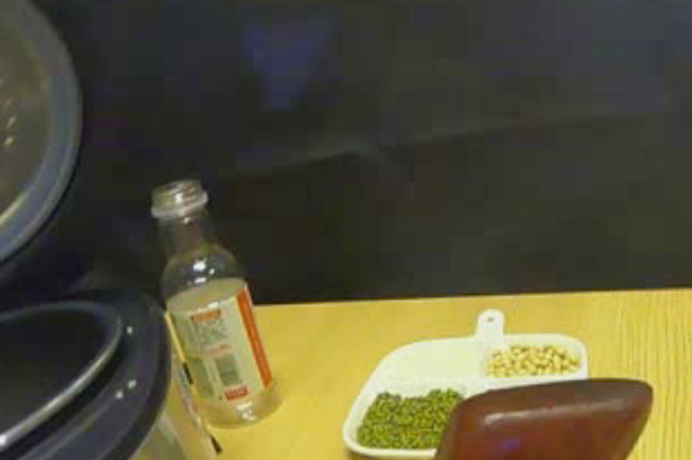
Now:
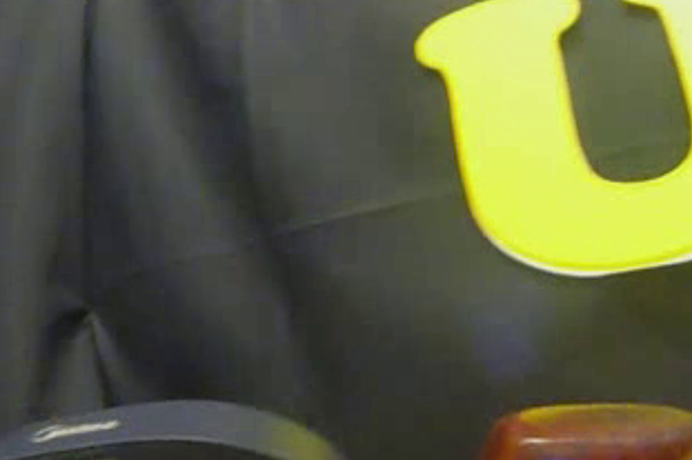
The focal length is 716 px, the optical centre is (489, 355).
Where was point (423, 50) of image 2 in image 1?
out of view
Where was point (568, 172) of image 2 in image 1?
out of view
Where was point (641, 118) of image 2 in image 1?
out of view
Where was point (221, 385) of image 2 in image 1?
out of view
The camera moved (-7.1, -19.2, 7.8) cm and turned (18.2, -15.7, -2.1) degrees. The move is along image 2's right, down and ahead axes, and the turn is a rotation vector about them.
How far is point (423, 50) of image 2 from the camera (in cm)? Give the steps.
Same point in image 1: out of view, so can't triangulate
Depth: about 65.8 cm
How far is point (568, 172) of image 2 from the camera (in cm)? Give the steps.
Same point in image 1: out of view, so can't triangulate
Depth: about 62.3 cm
